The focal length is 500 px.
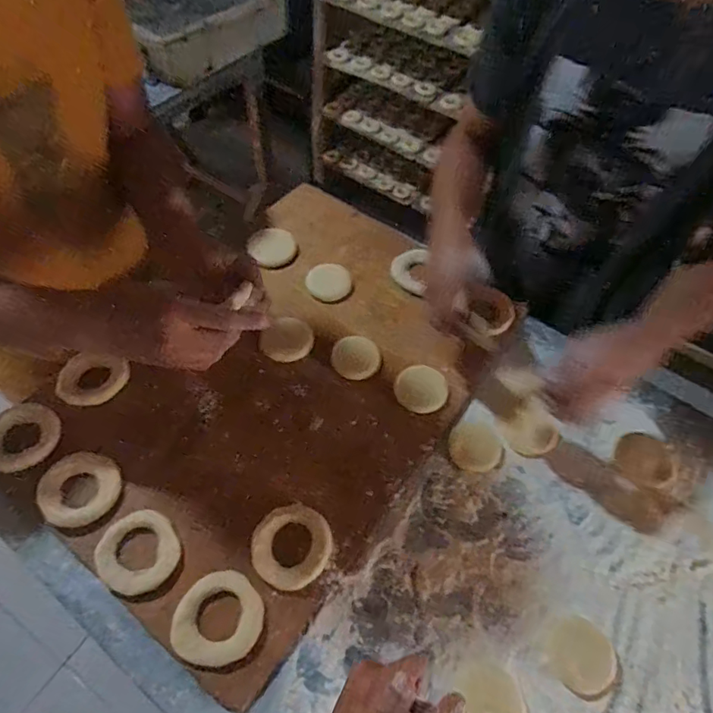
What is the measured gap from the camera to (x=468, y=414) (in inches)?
24.48

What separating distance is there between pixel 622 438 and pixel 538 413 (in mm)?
110

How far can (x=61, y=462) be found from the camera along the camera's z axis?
1.826ft

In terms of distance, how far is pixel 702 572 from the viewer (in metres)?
0.54

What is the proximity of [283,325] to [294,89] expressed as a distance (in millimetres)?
1464

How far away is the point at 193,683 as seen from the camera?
1.514ft

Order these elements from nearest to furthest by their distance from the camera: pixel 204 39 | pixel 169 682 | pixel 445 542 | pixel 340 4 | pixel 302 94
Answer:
pixel 169 682, pixel 445 542, pixel 204 39, pixel 340 4, pixel 302 94

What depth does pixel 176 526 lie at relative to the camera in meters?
0.53

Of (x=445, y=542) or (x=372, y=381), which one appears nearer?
(x=445, y=542)

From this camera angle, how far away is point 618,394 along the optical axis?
25.66 inches

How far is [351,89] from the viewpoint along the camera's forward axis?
1.80 metres

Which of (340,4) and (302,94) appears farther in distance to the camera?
(302,94)

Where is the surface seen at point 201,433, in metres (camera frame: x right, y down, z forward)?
(-0.183, 0.091, 0.586)

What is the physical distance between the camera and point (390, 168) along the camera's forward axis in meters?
1.87

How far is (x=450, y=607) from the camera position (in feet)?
1.68

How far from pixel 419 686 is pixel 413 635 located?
0.13 m

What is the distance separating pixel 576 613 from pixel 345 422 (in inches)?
12.51

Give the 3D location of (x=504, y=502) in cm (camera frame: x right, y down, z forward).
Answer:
(17.0, 16.8, 57.3)

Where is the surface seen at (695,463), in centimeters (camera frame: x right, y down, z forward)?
(41.4, 13.1, 60.8)

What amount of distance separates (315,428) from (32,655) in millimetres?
1292

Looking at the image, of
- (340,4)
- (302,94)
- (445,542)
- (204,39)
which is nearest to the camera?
(445,542)

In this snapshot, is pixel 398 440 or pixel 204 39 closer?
pixel 398 440

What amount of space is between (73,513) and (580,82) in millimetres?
762
